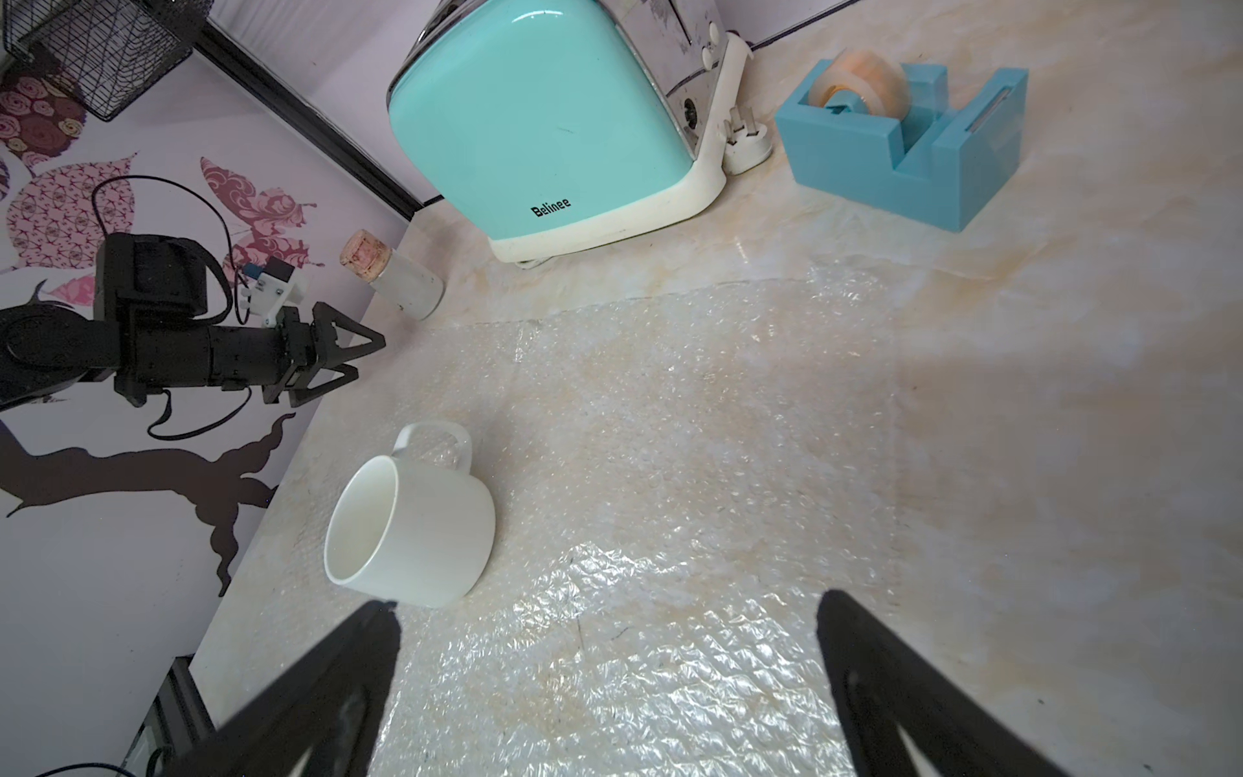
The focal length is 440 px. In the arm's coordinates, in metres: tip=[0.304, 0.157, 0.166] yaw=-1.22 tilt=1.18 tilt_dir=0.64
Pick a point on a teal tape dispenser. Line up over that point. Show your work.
Teal tape dispenser: pixel (917, 157)
Spot straight below the gripper: (802, 673)
Error right in the picture ~ 0.124 m
Error up in the picture ~ 0.207 m
Picture right, in the arm's axes = (cos(yaw), sin(yaw)) = (cos(-1.22), sin(-1.22)) = (0.344, -0.939)
Picture up, in the arm's axes = (-sin(yaw), cos(yaw)) = (0.939, 0.344)
Move = error right * picture right + error up * picture up = 0.124 * (0.344, -0.939) + 0.207 * (0.939, 0.344) = (0.237, -0.045) m
Goal = tip + move = (0.304, 0.157) + (0.237, -0.045) = (0.541, 0.112) m
Length of the move = sqrt(0.237**2 + (-0.045)**2) = 0.241 m
Lined up already (within 0.02 m)? 0.241 >= 0.02, so no
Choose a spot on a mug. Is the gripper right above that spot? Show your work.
Mug: pixel (412, 527)
Spot straight below the gripper: (802, 673)
Error right in the picture ~ -0.208 m
Error up in the picture ~ 0.077 m
Picture right, in the arm's axes = (cos(yaw), sin(yaw)) = (cos(-1.22), sin(-1.22)) = (0.344, -0.939)
Picture up, in the arm's axes = (-sin(yaw), cos(yaw)) = (0.939, 0.344)
Move = error right * picture right + error up * picture up = -0.208 * (0.344, -0.939) + 0.077 * (0.939, 0.344) = (0.001, 0.222) m
Goal = tip + move = (0.304, 0.157) + (0.001, 0.222) = (0.305, 0.379) m
Length of the move = sqrt(0.001**2 + 0.222**2) = 0.222 m
Lined up (within 0.02 m)? 0.222 >= 0.02, so no
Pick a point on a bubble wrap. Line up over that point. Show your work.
Bubble wrap: pixel (680, 425)
Spot straight below the gripper: (802, 673)
Error right in the picture ~ -0.046 m
Error up in the picture ~ 0.133 m
Picture right, in the arm's axes = (cos(yaw), sin(yaw)) = (cos(-1.22), sin(-1.22)) = (0.344, -0.939)
Picture up, in the arm's axes = (-sin(yaw), cos(yaw)) = (0.939, 0.344)
Move = error right * picture right + error up * picture up = -0.046 * (0.344, -0.939) + 0.133 * (0.939, 0.344) = (0.109, 0.089) m
Goal = tip + move = (0.304, 0.157) + (0.109, 0.089) = (0.413, 0.246) m
Length of the move = sqrt(0.109**2 + 0.089**2) = 0.141 m
Lined up already (within 0.02 m)? 0.141 >= 0.02, so no
